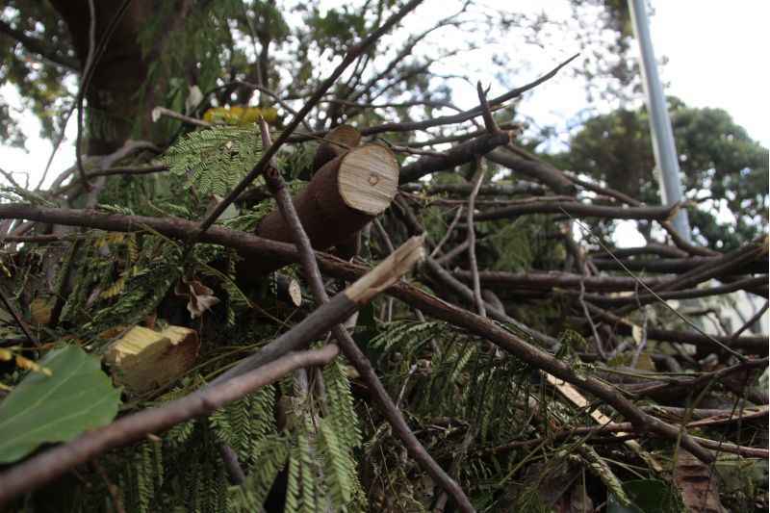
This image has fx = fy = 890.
Report the depth value at the small branch stub @ (152, 357). Report lengths in inches. Tell me briefly. Answer: Somewhere near 35.9 inches.
Along the viewing direction, how far away is the thick cut log @ (335, 202) (inches)? Tell me briefly. Answer: Depth: 37.4 inches.
What's the camera depth reading for the surface at (335, 181) (inches)? Answer in a sentence. Answer: The depth is 37.2 inches.
Tell me the distance from the camera to the surface at (153, 272). Report lengths in inches. Tell me briefly. Answer: Approximately 39.8 inches.
